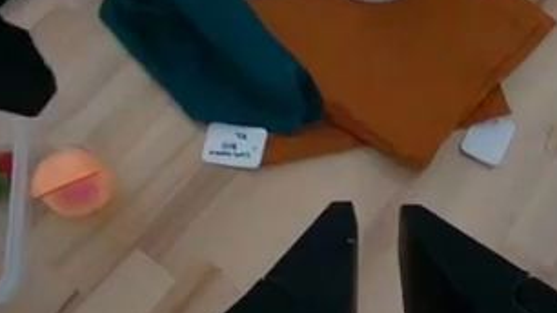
* **the pink-orange peach - width:** 5.7 centimetres.
